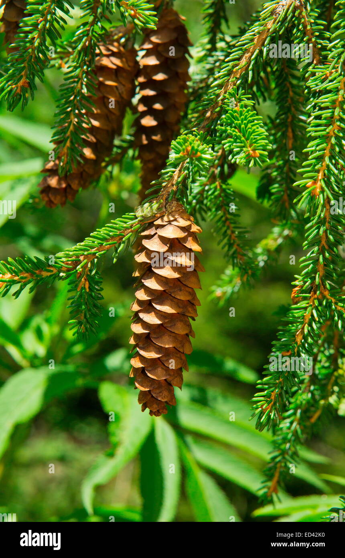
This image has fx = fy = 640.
Check whether the spruce branch @ (257, 264) lies at a greater depth than the pine cone @ (164, 307). Yes or no? Yes.
Give the depth of point (249, 43) relative to the camera. Round it. ~35 centimetres.
Between the pine cone @ (164, 307) and the spruce branch @ (257, 264), what's the distance? Round it. ~14 centimetres.
Which object, point (343, 310) or point (121, 418), has more distance to the camera? Point (121, 418).
Determine the distance from point (343, 310) to point (158, 468). Round it. ~29 centimetres.
